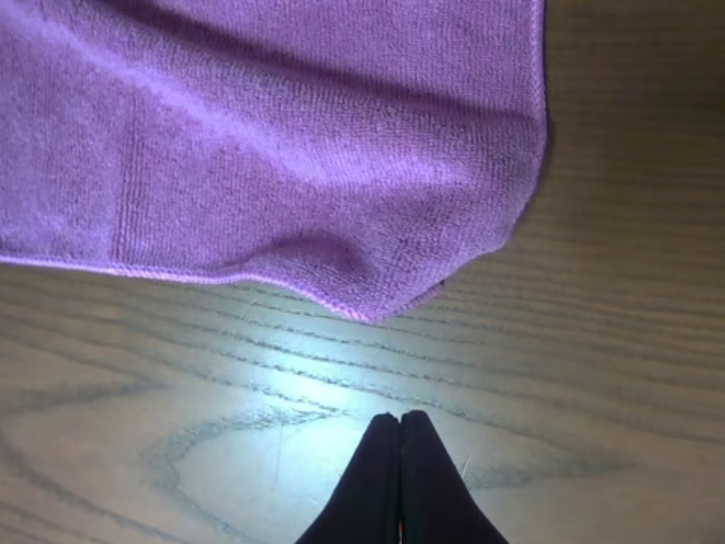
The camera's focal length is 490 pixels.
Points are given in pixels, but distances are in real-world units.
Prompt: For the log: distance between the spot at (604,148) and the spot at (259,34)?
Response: 13.3 centimeters

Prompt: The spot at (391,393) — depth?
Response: 19.8 centimeters

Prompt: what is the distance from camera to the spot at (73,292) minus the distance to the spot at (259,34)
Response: 4.4 centimeters

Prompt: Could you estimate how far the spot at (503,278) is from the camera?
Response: 18.0 centimeters

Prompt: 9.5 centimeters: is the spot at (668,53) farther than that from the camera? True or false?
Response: true

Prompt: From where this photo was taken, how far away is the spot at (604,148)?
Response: 16.5 centimeters

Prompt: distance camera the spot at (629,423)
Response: 17.6 centimeters

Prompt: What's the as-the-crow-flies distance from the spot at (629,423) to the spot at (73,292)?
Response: 24.0 centimeters

